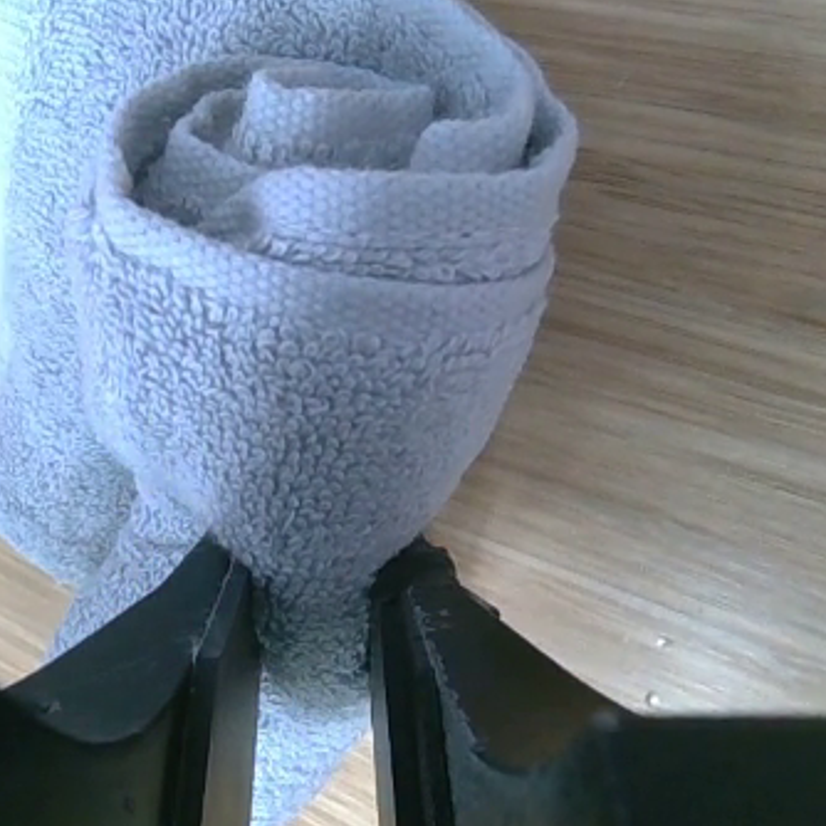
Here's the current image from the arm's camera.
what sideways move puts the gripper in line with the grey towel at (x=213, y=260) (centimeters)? left by 1.0
